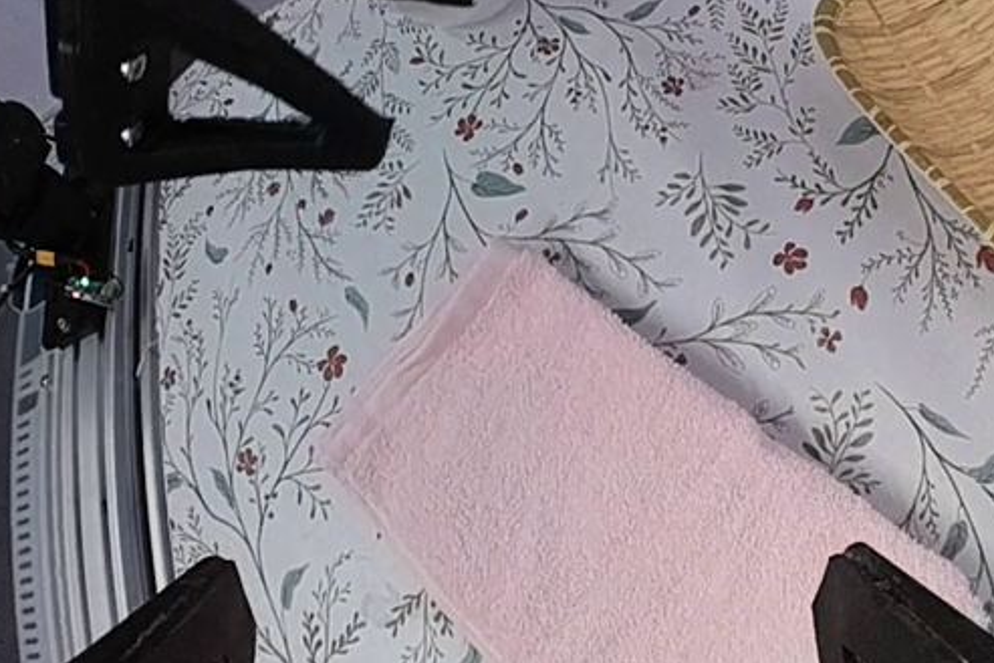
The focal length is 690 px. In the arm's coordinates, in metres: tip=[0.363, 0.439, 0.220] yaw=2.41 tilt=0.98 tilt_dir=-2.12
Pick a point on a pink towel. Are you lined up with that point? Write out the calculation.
Pink towel: pixel (628, 545)
Going straight down, the gripper lands at: (663, 594)
Error right in the image ≈ -0.014 m
Error up in the image ≈ 0.023 m
Image right, in the arm's axes = (cos(yaw), sin(yaw)) = (cos(2.41), sin(2.41)) = (-0.744, 0.668)
Image up, in the arm's axes = (-sin(yaw), cos(yaw)) = (-0.668, -0.744)
Move = error right × image right + error up × image up = -0.014 × (-0.744, 0.668) + 0.023 × (-0.668, -0.744) = (-0.005, -0.026) m
Goal = tip + move = (0.363, 0.439) + (-0.005, -0.026) = (0.358, 0.413) m
Distance to move = √((-0.005)² + (-0.026)²) = 0.026 m
Lined up (within 0.02 m)? 0.026 ≥ 0.02, so no
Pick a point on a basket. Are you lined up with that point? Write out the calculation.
Basket: pixel (976, 69)
Going straight down, the gripper lands at: (663, 594)
Error right in the image ≈ 0.216 m
Error up in the image ≈ 0.245 m
Image right, in the arm's axes = (cos(yaw), sin(yaw)) = (cos(2.41), sin(2.41)) = (-0.744, 0.668)
Image up, in the arm's axes = (-sin(yaw), cos(yaw)) = (-0.668, -0.744)
Move = error right × image right + error up × image up = 0.216 × (-0.744, 0.668) + 0.245 × (-0.668, -0.744) = (-0.324, -0.038) m
Goal = tip + move = (0.363, 0.439) + (-0.324, -0.038) = (0.039, 0.401) m
Distance to move = √((-0.324)² + (-0.038)²) = 0.326 m
Lined up (within 0.02 m)? 0.326 ≥ 0.02, so no
